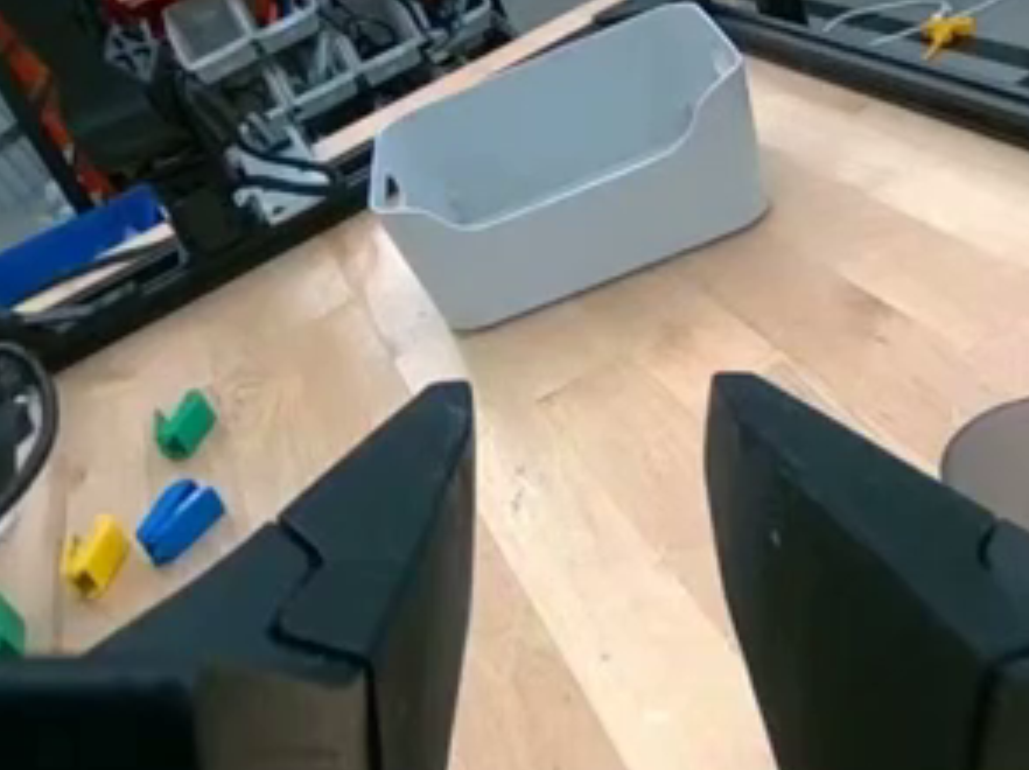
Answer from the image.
Prompt: Estimate the white bin at x=516, y=225's real width, not how big it looks in the image. Give it in centimeters. Answer in JSON.
Response: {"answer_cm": 18.0}

